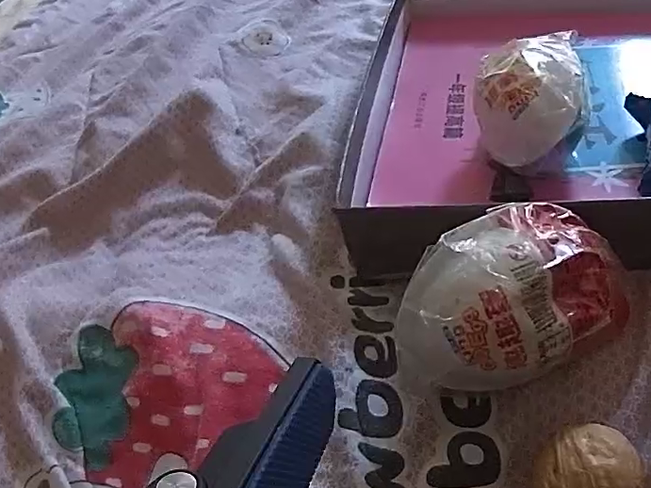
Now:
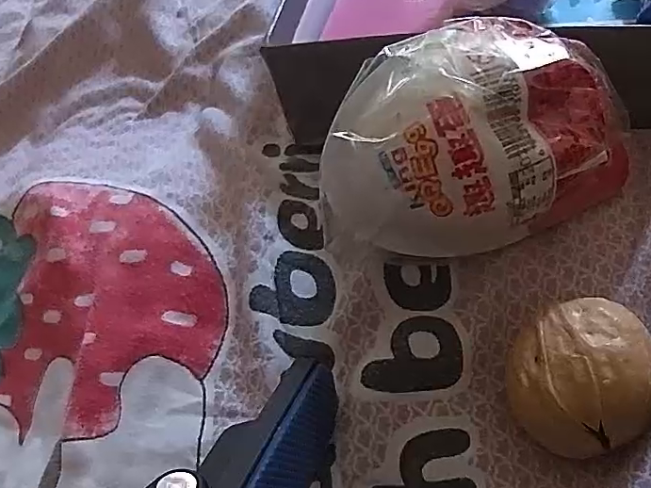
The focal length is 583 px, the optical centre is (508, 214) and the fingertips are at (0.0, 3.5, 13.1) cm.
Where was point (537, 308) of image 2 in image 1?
[555, 430]
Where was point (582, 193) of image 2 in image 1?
[592, 341]
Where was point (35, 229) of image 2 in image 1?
[135, 343]
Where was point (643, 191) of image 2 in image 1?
[640, 332]
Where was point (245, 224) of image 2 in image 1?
[328, 357]
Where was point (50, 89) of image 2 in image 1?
[120, 195]
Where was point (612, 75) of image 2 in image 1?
[617, 249]
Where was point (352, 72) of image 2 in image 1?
[417, 252]
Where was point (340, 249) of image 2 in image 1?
[405, 380]
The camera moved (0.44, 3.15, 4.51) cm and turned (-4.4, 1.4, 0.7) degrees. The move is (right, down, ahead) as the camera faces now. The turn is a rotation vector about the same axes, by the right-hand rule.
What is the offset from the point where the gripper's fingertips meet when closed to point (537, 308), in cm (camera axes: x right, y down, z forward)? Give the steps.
Same point in image 1: (555, 430)
Lens distortion: too large to triangulate
Depth: about 13.8 cm
Right of the camera = (x - centre x) * depth / focal length = (537 - 508) * 13.8 / 583 = 0.7 cm
Down from the camera = (y - centre y) * depth / focal length = (308 - 214) * 13.8 / 583 = 2.2 cm
From the fingertips = (right, down, depth) - fingertips = (0.7, 2.2, 13.8) - (0.0, 3.5, 13.1) = (0.7, -1.3, 0.7) cm
Between the fingers? maybe
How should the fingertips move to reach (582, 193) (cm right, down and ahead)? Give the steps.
Same point in image 1: (592, 341)
Lens distortion: small
With the camera's turn undone = (592, 341) rotated by (4.4, -1.4, -0.7) degrees = (578, 294)
Shift in y = 294 - 193 = 101 px
Pixels from centre = 294 - 214 = 80 px
Depth = (focal length * move down - pixels from centre * move ahead) / shift = (583 * 3.15 - 80 * 4.51) / 101 = (1836.45 - 360.8) / 101 = 1475.65 / 101 = 14.6 cm
Right of the camera = (x - centre x) * depth / focal length = (582 - 508) * 14.6 / 583 = 1.9 cm
Down from the camera = (y - centre y) * depth / focal length = (193 - 214) * 14.6 / 583 = -0.5 cm
From the fingertips = (right, down, depth) - fingertips = (1.9, -0.5, 14.6) - (0.0, 3.5, 13.1) = (1.9, -4.0, 1.5) cm
Between the fingers? no
